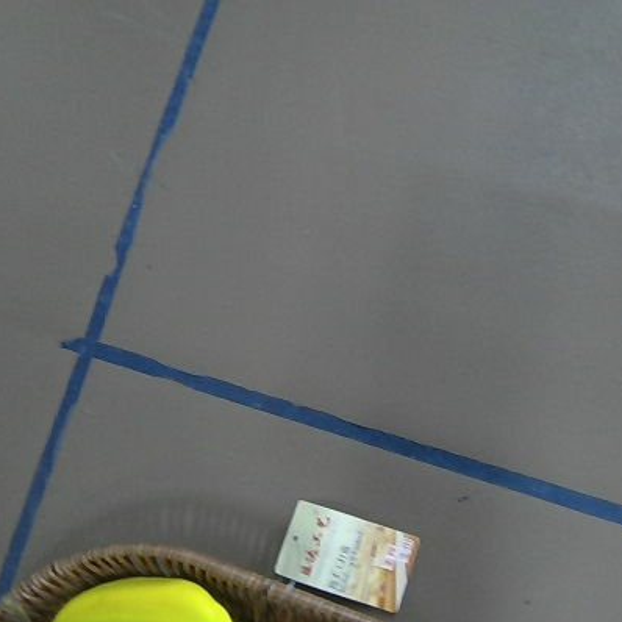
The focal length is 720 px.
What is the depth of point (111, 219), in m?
0.45
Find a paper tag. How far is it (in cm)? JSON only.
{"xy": [338, 554], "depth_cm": 39.4}
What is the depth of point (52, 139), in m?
0.46
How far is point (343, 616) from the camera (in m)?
0.35
